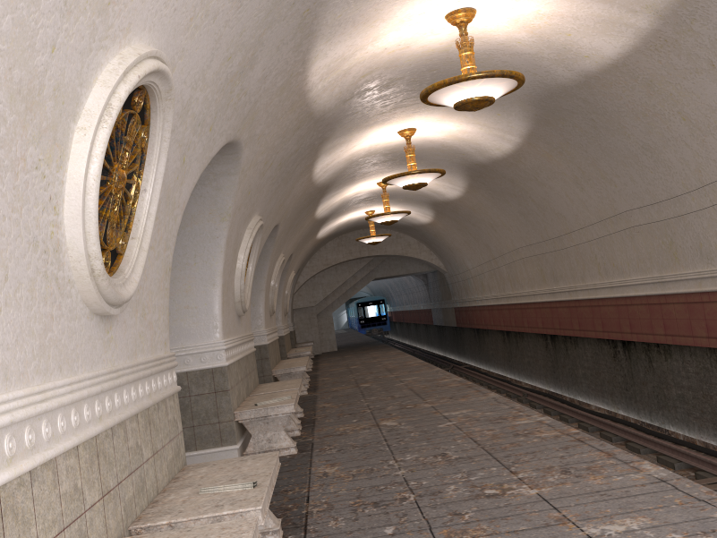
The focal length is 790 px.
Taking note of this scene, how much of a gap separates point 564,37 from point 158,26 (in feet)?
18.1

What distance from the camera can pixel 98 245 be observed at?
3204 millimetres

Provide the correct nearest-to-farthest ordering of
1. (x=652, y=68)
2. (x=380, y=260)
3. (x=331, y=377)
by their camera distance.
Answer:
(x=652, y=68)
(x=331, y=377)
(x=380, y=260)

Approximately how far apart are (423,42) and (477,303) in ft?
51.4

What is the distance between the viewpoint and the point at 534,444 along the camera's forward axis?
265 inches

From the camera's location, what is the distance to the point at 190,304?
7.93m

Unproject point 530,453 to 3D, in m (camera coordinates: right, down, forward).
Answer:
(1.38, 1.48, 6.40)

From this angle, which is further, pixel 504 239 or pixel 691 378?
pixel 504 239

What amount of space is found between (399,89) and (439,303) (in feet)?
69.6

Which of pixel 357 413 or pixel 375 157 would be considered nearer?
pixel 357 413

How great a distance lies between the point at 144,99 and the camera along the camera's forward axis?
3798 millimetres

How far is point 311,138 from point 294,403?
3.31 m

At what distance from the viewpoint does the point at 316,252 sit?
1048 inches

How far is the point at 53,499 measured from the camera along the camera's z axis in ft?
9.10

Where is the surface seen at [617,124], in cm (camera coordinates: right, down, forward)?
(312, -174, 951)

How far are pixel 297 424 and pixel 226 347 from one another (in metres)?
2.11

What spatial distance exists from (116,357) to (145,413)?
0.54 metres

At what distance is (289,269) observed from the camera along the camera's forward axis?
20.0 meters

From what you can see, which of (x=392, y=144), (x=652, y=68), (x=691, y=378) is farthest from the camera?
(x=392, y=144)

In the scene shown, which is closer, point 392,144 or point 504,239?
point 392,144

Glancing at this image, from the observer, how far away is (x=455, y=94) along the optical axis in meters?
7.31

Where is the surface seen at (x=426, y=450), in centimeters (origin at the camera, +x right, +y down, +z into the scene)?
(61, 163, 716)

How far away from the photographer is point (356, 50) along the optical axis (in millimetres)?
7522
